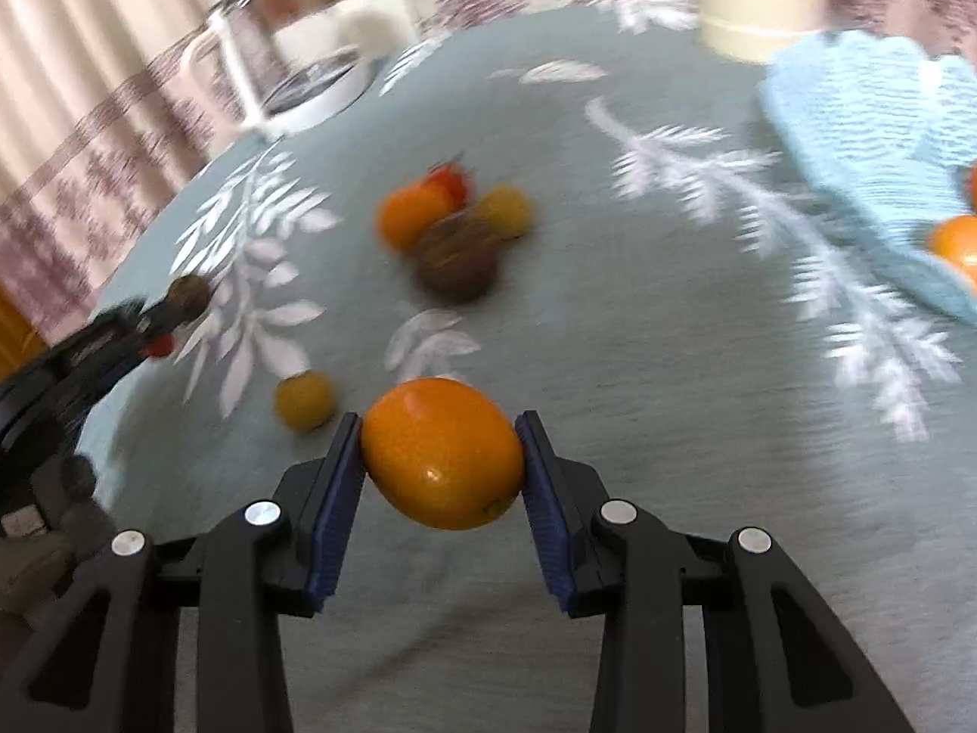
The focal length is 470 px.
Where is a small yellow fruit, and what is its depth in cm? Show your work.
Pixel: (302, 402)
Edges: (296, 375), (316, 431)
Size in pixels = √((316 − 296)² + (431 − 375)²) = 59 px
True size ≈ 2.5 cm
Distance from the camera = focal length × true size / size in pixels = 470 × 2.5 / 59 = 19.9 cm
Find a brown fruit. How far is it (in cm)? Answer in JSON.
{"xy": [457, 256], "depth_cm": 20.3}
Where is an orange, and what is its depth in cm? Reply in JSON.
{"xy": [443, 451], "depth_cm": 9.8}
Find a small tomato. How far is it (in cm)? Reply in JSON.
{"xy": [451, 180], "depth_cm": 25.2}
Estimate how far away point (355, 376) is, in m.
0.208
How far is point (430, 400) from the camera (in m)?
0.108
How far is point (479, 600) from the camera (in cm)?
12.3
